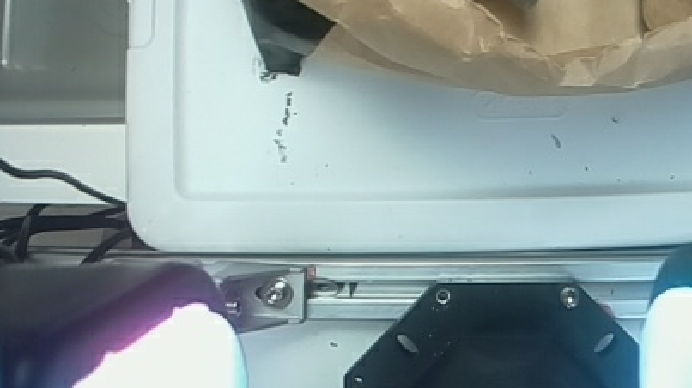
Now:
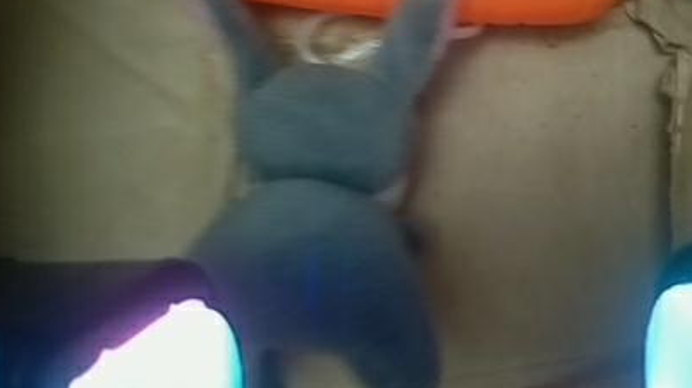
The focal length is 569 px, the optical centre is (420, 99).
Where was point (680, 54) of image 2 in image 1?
out of view
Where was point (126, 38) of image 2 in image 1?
out of view
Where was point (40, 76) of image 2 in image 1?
out of view
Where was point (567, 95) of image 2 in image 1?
out of view
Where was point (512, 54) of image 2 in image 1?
out of view
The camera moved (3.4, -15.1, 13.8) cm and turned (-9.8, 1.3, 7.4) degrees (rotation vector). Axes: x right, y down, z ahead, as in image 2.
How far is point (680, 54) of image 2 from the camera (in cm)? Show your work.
Match in image 1: out of view, so can't triangulate
Depth by eye ≈ 13.7 cm
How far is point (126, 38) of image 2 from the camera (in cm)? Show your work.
Match in image 1: out of view, so can't triangulate
Depth by eye ≈ 13.4 cm
